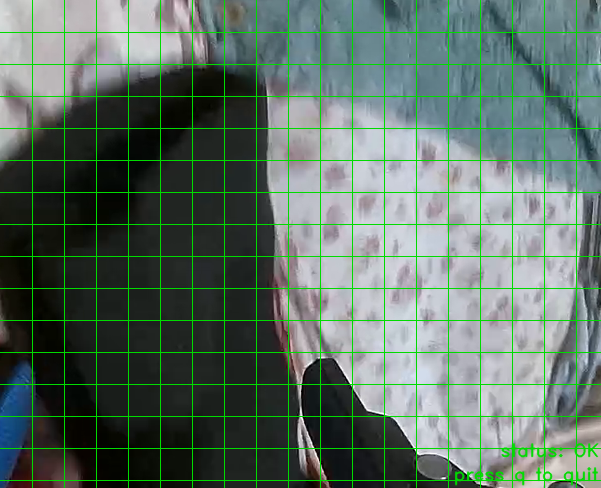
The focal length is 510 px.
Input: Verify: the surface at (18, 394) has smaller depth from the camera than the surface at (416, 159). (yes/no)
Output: yes
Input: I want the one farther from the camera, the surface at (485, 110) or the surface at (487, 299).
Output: surface at (487, 299)
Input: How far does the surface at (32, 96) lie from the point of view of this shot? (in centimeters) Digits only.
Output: 13.4
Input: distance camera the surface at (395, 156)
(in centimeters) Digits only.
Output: 61.2
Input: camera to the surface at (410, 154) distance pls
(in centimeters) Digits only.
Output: 62.3
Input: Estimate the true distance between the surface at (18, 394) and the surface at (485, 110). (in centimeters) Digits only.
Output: 64.8
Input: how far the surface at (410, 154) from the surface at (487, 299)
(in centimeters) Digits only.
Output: 30.2
